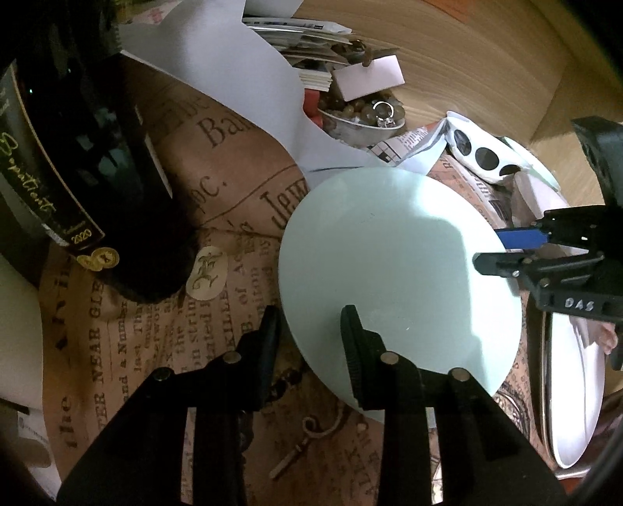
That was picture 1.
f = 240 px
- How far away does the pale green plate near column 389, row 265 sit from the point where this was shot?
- roughly 14.2 centimetres
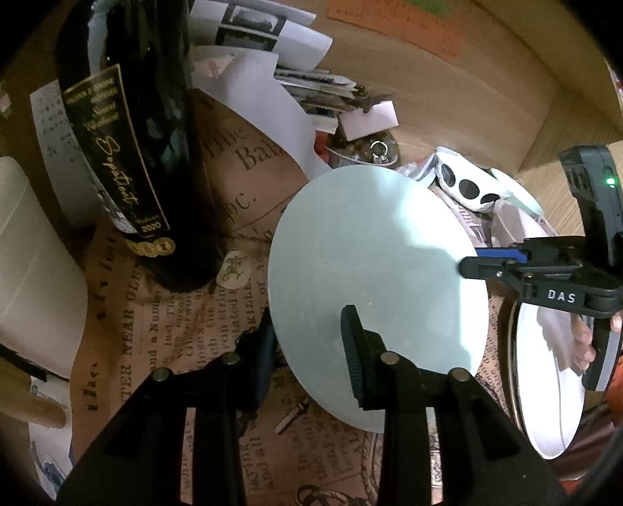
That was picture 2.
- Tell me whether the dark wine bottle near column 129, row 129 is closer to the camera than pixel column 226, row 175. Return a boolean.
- true
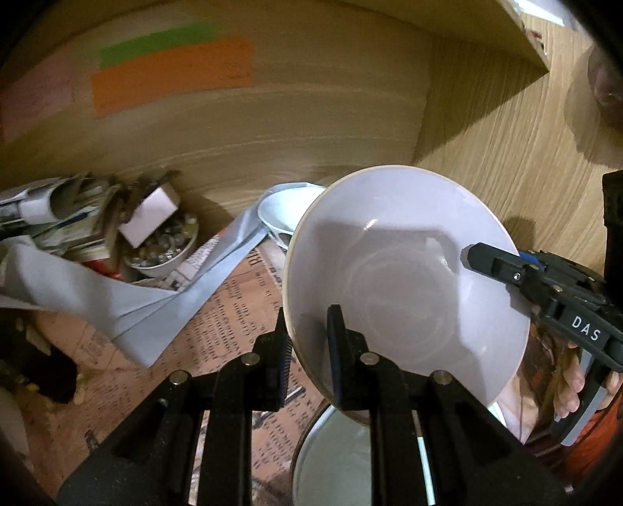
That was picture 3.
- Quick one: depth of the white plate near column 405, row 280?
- roughly 15.0 centimetres
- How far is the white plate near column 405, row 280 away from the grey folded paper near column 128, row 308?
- roughly 26.2 centimetres
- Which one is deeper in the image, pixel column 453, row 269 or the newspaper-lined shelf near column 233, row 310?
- the newspaper-lined shelf near column 233, row 310
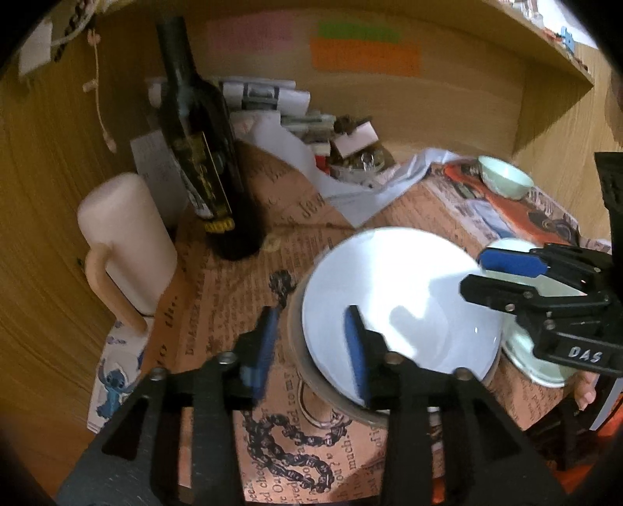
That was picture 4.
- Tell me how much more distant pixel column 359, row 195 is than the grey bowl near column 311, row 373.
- roughly 22.0 centimetres
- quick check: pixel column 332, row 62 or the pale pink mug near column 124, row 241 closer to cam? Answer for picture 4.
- the pale pink mug near column 124, row 241
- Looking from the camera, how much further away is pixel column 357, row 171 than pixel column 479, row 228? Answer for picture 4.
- roughly 7.1 centimetres
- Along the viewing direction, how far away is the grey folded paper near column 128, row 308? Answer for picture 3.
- roughly 19.2 centimetres
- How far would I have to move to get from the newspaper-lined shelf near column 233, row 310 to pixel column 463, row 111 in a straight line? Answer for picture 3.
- roughly 43.2 centimetres
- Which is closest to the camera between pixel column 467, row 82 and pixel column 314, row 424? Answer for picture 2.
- pixel column 314, row 424
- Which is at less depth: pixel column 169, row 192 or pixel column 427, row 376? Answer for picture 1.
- pixel column 427, row 376
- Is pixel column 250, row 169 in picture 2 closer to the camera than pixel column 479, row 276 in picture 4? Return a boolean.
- false
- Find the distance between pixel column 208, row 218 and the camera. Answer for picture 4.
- roughly 23.1 centimetres
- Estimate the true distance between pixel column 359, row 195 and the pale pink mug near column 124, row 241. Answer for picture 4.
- roughly 29.5 centimetres
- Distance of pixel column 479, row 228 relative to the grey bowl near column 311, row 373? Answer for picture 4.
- roughly 30.5 centimetres
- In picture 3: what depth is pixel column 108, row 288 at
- roughly 18.1 centimetres
